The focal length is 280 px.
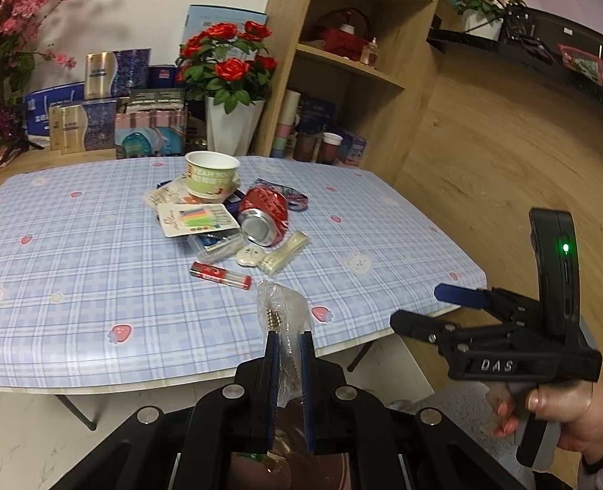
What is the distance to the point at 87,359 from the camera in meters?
0.22

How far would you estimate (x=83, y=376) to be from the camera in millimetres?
206

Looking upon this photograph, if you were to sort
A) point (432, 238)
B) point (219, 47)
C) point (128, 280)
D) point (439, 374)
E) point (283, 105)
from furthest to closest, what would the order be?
point (439, 374)
point (283, 105)
point (432, 238)
point (219, 47)
point (128, 280)

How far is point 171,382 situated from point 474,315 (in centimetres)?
85.2

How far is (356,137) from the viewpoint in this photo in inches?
39.33

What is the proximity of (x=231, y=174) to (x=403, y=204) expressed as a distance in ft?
1.91

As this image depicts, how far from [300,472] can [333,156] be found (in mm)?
935

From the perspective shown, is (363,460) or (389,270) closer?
(363,460)

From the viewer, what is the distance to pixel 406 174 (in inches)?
39.22

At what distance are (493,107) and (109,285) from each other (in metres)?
1.03

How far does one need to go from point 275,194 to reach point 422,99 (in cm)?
74.6

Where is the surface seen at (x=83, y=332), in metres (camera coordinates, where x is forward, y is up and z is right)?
(0.233, -0.095, -0.249)

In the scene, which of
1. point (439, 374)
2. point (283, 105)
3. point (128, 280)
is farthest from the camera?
point (439, 374)

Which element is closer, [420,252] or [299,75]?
[420,252]

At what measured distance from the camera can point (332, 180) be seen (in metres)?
0.79

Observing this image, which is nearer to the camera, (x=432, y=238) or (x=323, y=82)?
(x=432, y=238)

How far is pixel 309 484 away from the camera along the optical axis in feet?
1.34

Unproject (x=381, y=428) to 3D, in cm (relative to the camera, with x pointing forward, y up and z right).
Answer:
(5.5, -4.4, 2.0)

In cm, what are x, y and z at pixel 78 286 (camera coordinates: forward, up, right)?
(27.8, -4.9, -29.5)

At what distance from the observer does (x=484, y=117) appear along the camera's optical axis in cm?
66.7

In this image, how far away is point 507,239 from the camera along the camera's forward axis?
646 millimetres

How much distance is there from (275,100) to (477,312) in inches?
34.29

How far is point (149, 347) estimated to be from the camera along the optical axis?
25.6 centimetres
